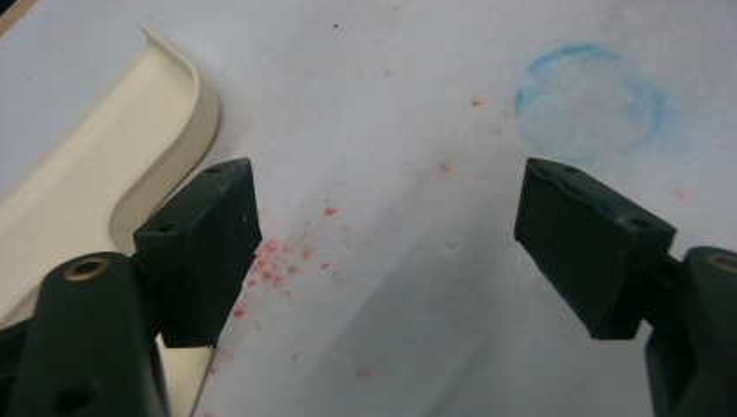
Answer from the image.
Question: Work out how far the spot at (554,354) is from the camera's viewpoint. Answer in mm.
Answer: Roughly 108 mm

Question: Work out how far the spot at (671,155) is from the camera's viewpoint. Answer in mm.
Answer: Roughly 117 mm

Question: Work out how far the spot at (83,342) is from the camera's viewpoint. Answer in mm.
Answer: Roughly 56 mm

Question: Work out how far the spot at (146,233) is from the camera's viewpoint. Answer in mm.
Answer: Roughly 72 mm

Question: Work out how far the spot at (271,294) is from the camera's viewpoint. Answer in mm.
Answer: Roughly 141 mm

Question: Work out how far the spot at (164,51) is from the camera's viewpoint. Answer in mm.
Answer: Roughly 199 mm

